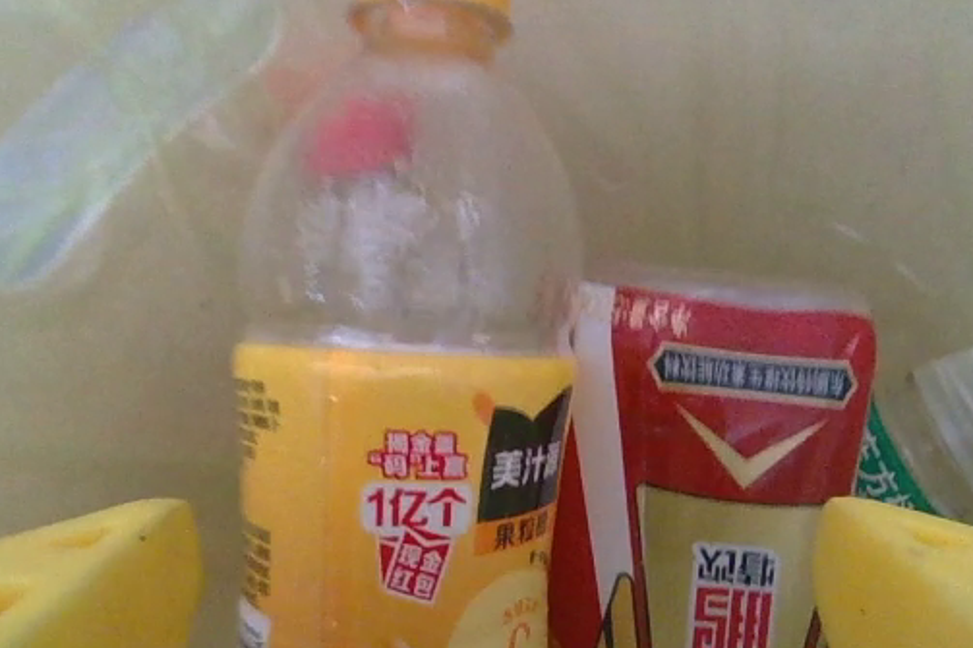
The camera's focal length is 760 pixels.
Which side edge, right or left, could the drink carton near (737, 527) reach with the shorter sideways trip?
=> right
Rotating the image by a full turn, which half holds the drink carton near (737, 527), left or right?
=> right
